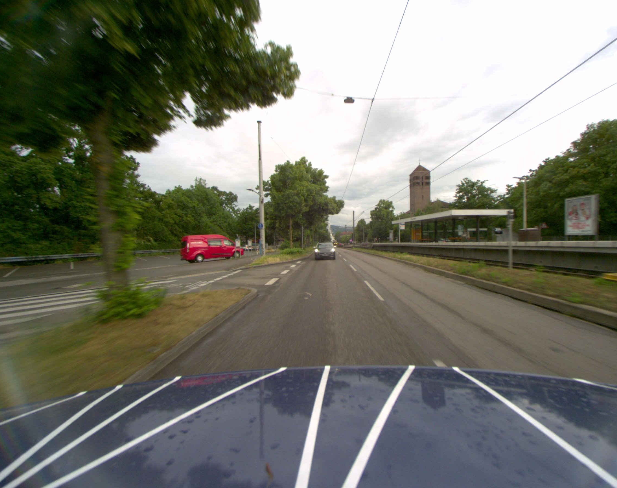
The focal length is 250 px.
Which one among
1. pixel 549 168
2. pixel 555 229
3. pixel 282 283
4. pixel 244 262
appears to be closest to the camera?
pixel 282 283

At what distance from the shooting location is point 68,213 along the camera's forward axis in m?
25.7

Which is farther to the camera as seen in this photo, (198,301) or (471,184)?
(471,184)

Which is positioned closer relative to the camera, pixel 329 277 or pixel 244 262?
pixel 329 277

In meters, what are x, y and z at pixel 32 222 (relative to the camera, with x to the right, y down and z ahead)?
(-21.27, -1.70, 21.11)

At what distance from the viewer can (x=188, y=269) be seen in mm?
15778

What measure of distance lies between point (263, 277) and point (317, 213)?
2153 centimetres

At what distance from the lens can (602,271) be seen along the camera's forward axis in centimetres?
844

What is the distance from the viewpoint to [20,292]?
11.1 metres

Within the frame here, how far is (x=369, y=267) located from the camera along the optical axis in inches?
549

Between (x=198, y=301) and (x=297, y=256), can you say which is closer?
(x=198, y=301)

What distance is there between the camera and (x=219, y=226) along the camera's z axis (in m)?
48.5

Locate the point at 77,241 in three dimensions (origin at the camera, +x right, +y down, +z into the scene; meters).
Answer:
(-20.45, -0.23, 23.98)

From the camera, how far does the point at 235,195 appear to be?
2860 inches

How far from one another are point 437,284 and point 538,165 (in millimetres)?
44260

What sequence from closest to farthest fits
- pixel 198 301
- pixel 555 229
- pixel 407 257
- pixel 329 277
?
pixel 198 301 → pixel 329 277 → pixel 407 257 → pixel 555 229

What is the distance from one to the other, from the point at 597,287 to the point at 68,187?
3196cm

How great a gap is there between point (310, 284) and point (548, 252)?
36.6ft

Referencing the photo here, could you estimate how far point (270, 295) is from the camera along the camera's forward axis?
7673 mm

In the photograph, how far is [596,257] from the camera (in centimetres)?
867

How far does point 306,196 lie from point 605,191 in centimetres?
3082

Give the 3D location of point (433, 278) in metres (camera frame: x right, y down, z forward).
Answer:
(4.92, 1.37, 9.44)

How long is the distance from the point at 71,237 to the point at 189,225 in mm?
17903
